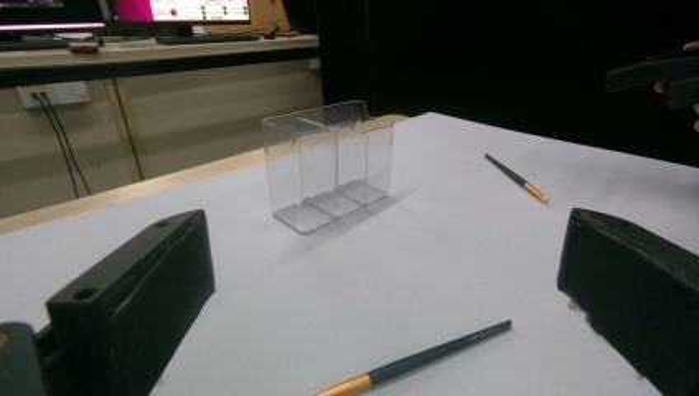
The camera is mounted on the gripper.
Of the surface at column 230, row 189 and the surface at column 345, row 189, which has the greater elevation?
The surface at column 345, row 189.
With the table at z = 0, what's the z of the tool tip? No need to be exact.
Roughly 5 inches.
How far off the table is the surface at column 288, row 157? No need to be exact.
Roughly 3 inches.
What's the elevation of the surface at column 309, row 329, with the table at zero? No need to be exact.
Roughly 0 inches.
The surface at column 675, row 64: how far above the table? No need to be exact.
Roughly 6 inches.
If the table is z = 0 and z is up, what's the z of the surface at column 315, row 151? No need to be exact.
Roughly 3 inches.
